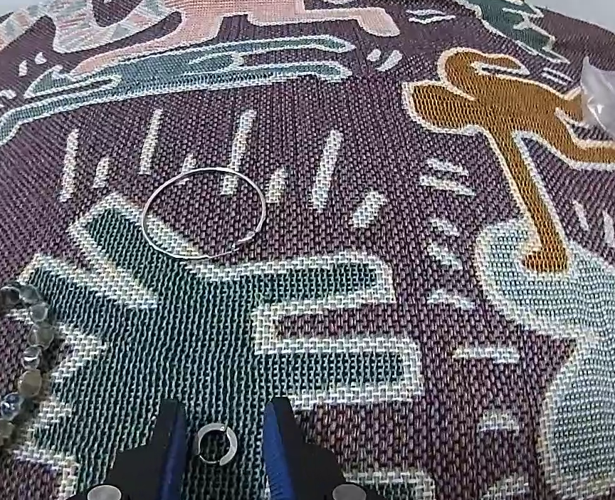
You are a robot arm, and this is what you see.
In camera coordinates, pixel (517,237) has a depth of 6.6 inches.
The z-distance from the camera to pixel (48,183) is 7.3 inches.
Of pixel (239,372) and pixel (65,174), the one nearer the lens is pixel (239,372).
The distance from the camera to pixel (425,473) is 4.5 inches.
